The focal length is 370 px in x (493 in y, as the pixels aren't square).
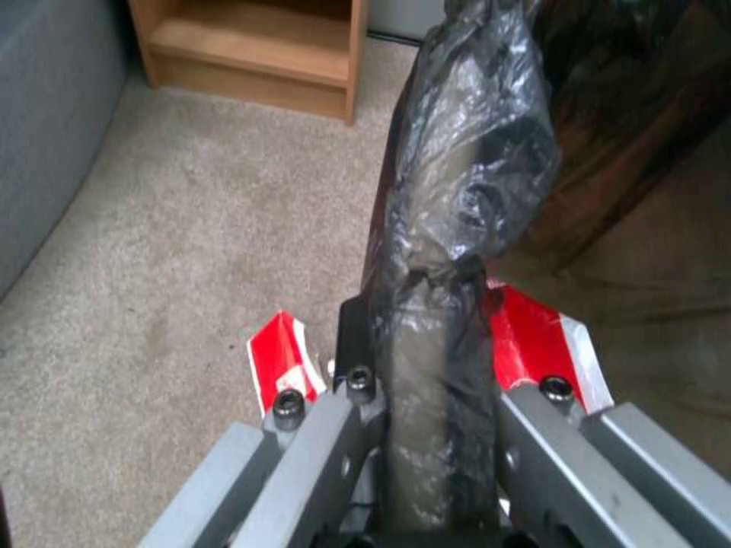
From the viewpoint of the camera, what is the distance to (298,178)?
63.9 cm

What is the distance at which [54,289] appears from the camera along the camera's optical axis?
461 mm

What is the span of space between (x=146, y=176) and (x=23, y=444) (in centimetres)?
32.5

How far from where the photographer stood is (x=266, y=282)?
525mm

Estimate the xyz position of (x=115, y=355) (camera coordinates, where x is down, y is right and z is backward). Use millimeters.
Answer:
(68, -289, -429)

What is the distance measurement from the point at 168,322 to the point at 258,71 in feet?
1.341

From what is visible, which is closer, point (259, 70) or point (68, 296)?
point (68, 296)

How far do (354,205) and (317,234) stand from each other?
0.081 meters

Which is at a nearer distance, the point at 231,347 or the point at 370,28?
the point at 231,347

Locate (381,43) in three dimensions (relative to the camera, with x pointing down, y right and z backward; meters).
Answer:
(-0.429, 0.037, -0.914)

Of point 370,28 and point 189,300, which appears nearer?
point 189,300

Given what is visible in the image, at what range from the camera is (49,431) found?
378mm

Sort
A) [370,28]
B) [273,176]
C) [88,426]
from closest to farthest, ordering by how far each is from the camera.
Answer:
1. [88,426]
2. [273,176]
3. [370,28]

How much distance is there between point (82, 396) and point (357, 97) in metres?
0.606

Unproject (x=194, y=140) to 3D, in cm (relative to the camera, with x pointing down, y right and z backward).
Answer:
(-17.9, -29.9, -65.0)

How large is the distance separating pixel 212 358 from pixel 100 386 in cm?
11.6

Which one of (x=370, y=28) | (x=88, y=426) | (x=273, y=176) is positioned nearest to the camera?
(x=88, y=426)

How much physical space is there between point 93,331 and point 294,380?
0.248 m

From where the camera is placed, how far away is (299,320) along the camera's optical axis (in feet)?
1.644

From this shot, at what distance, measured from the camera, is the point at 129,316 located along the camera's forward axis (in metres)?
0.457

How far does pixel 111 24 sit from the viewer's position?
1.985ft

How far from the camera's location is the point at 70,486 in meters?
0.357

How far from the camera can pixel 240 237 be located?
560mm
